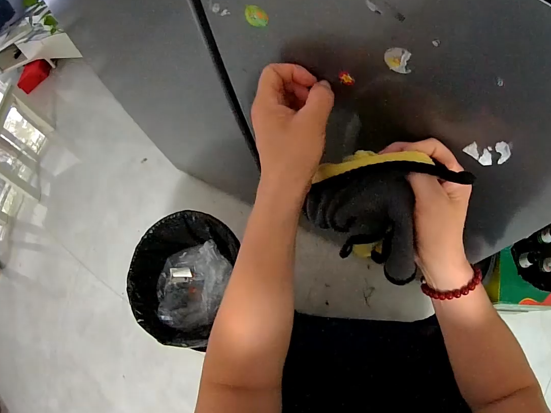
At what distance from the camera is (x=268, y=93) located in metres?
0.260

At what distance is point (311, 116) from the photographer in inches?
9.88

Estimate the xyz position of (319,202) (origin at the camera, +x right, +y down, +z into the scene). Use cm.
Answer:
(4.6, -0.4, 32.6)

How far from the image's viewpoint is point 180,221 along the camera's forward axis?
2.049 feet

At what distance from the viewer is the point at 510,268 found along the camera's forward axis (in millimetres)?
480

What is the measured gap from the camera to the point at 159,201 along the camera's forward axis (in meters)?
1.028

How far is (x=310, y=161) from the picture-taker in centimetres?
25.7

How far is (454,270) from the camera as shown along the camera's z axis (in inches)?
9.60

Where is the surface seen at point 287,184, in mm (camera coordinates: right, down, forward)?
(10, -18, 255)

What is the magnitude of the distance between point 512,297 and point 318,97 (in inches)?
21.45

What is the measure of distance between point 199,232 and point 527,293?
26.86 inches

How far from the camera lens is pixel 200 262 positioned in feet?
2.064

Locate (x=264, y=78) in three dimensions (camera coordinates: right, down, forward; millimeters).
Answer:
(-14, -115, 266)

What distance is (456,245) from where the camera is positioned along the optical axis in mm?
241
